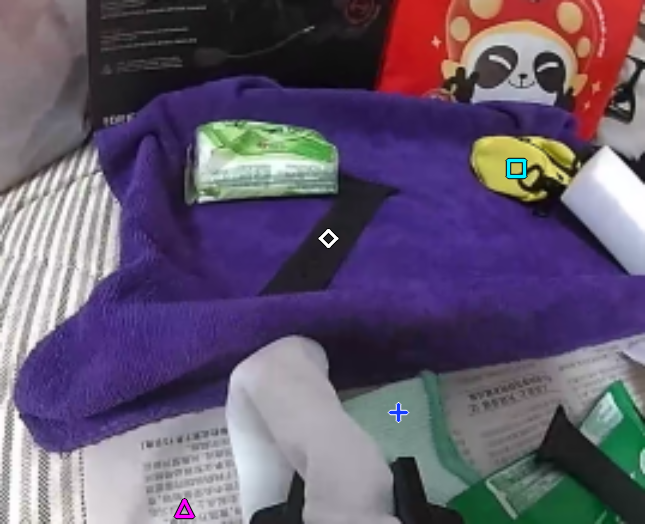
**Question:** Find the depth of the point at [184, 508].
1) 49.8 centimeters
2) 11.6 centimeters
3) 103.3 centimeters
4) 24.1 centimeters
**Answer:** 2

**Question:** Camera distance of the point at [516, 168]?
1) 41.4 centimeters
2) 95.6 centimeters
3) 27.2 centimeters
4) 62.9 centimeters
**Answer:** 3

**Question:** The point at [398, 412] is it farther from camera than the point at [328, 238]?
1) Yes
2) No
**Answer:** 2

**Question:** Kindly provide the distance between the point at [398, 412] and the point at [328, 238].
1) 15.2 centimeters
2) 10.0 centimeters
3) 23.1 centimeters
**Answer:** 2

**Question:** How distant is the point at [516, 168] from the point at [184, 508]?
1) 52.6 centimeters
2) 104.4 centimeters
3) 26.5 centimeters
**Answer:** 3

